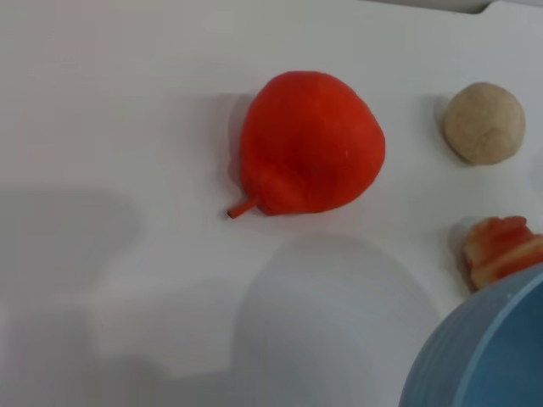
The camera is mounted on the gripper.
lens-to-pixel (538, 37) distance:
53.4 centimetres.
Distance (pixel (458, 285), pixel (480, 49)):
24.6 centimetres.
pixel (149, 25) observed depth:
32.2 centimetres.
